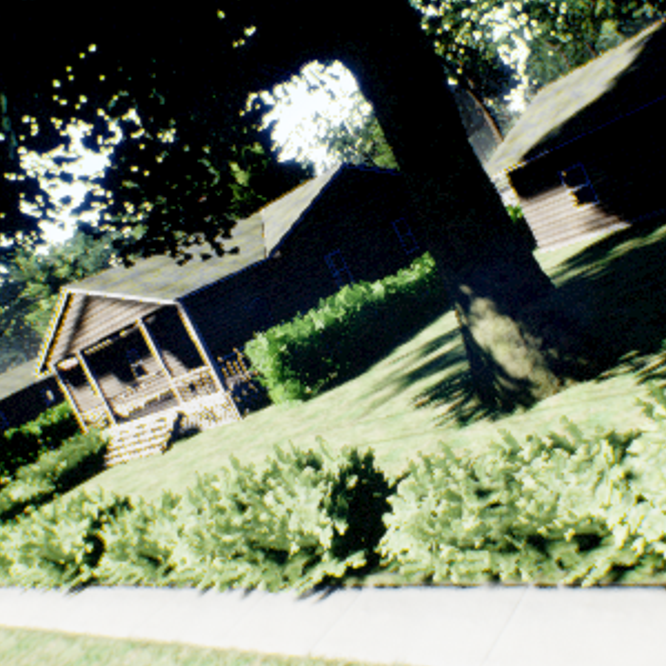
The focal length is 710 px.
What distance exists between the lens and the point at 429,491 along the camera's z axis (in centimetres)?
810

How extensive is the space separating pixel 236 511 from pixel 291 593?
63.0 inches

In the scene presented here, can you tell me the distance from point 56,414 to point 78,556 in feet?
98.0

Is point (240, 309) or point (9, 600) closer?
point (9, 600)

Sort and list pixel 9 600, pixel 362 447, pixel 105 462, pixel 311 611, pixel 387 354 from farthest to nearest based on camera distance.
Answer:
pixel 105 462, pixel 387 354, pixel 9 600, pixel 362 447, pixel 311 611

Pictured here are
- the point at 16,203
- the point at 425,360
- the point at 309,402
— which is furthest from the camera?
the point at 309,402

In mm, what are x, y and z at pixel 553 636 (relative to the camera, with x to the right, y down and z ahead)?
(1871, 2551, 6128)

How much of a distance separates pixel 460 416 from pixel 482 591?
20.0 feet

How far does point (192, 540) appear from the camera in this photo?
1114 centimetres

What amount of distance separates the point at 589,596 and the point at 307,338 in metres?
15.9

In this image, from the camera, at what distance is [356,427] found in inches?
628

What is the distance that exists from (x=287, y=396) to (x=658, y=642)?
16428 millimetres

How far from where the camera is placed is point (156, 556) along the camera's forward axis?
39.7 ft

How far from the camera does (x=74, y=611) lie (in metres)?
12.8

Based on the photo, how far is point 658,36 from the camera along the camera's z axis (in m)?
24.3

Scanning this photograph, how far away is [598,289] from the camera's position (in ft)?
57.3

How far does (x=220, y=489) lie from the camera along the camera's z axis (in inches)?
452

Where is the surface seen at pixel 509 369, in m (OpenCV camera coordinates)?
(2.99, 0.60, 12.03)

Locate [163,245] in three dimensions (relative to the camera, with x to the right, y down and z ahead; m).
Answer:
(-3.37, -1.77, 14.08)

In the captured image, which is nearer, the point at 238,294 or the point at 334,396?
the point at 334,396

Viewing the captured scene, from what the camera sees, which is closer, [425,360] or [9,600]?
[9,600]

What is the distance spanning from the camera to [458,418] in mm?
13147

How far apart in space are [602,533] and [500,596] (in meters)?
1.19
